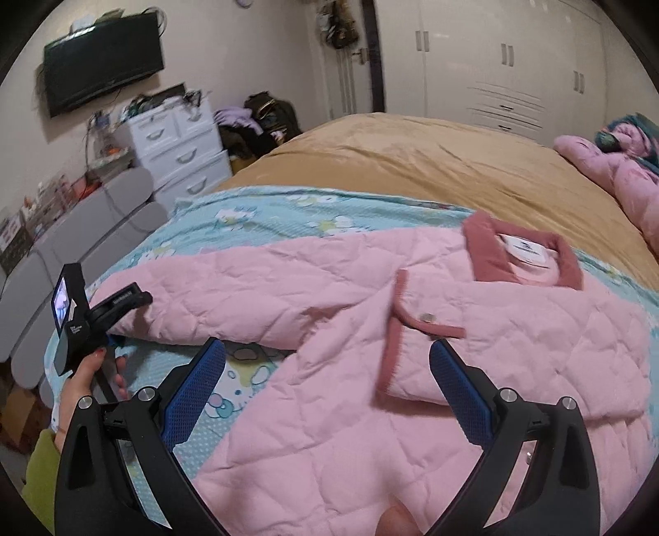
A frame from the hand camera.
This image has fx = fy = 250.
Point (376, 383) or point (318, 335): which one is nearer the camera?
point (376, 383)
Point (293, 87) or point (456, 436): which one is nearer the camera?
point (456, 436)
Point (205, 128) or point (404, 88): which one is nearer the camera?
point (205, 128)
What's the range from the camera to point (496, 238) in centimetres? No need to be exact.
31 cm
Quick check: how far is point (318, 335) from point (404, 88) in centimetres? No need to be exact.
247 cm
